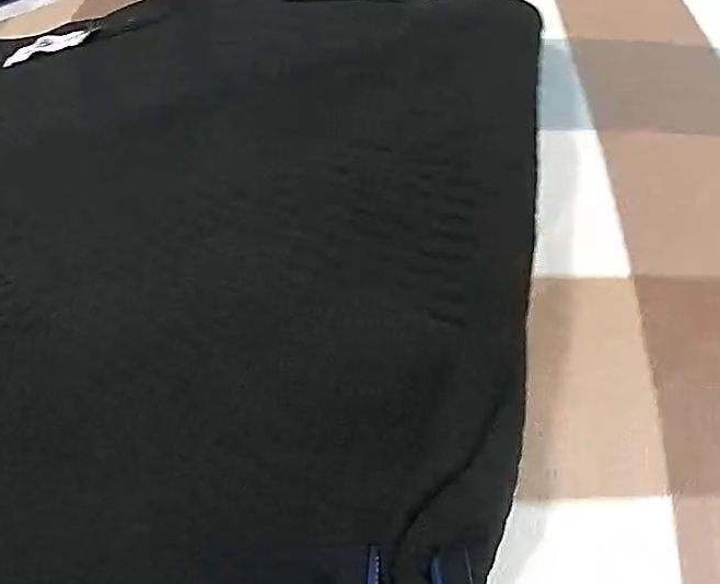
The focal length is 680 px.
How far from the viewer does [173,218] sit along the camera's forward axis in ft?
0.700

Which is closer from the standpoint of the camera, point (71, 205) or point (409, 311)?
point (409, 311)

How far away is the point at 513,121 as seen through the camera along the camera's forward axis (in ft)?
0.714

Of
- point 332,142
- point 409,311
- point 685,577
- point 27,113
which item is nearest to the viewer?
point 685,577

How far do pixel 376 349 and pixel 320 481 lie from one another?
0.037 meters

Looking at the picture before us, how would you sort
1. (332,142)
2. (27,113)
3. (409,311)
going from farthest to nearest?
(27,113) → (332,142) → (409,311)

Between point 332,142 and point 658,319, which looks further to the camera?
point 332,142

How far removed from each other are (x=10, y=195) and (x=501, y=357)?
20.5cm

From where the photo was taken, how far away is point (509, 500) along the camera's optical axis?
0.452 feet

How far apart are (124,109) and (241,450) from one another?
0.178 metres

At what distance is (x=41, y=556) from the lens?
143 millimetres

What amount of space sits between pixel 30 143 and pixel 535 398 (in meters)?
0.235

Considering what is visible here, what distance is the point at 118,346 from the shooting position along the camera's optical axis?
182mm

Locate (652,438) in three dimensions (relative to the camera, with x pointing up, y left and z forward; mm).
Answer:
(-36, -75, 156)

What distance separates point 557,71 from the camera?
262mm

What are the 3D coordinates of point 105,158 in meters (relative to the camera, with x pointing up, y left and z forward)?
(0.055, 0.099, 0.246)

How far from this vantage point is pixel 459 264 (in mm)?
181

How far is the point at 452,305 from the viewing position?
17.1cm

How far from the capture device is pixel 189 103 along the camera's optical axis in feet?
0.846

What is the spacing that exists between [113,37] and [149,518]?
10.60 inches

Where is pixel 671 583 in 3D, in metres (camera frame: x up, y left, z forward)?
(-0.066, -0.072, 0.132)

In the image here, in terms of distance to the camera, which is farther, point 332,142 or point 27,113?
point 27,113

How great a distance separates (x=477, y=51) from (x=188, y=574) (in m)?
0.208
